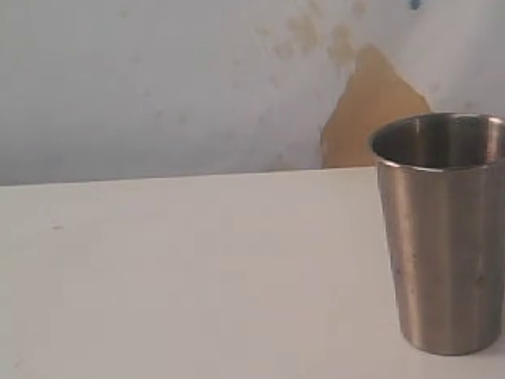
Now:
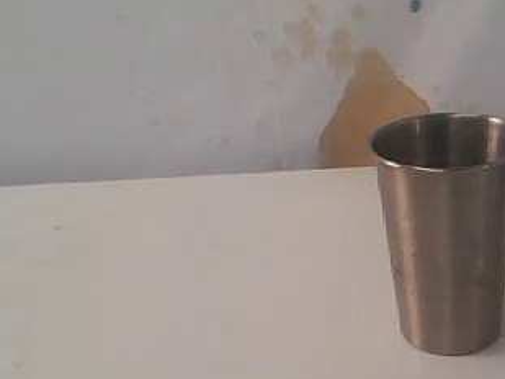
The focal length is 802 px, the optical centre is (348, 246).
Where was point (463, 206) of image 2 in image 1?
[464, 206]
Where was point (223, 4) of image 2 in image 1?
[223, 1]
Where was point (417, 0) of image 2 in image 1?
out of view
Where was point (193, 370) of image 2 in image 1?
[194, 368]
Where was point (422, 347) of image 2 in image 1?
[422, 347]
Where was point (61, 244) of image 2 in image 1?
[61, 241]
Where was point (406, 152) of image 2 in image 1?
[405, 153]
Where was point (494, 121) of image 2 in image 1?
[494, 121]
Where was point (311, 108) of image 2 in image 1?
[311, 106]
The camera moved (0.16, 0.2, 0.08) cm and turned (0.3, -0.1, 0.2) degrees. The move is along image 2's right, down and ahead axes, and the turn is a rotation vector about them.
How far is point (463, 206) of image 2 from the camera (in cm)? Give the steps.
Match in image 1: (464, 206)
Lens distortion: small
With the camera's turn undone = (464, 206) rotated by (-0.3, 0.1, -0.2) degrees = (465, 210)
Parallax in y = 210 − 206 = 4 px, too small to triangulate
Estimated depth ≈ 41.2 cm
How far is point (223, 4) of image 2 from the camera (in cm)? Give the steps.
Match in image 1: (223, 1)
Lens distortion: small
With the camera's turn undone = (223, 1) rotated by (-0.3, 0.1, -0.2) degrees = (224, 6)
Parallax in y = 6 − 4 = 2 px, too small to triangulate
Estimated depth ≈ 71.3 cm
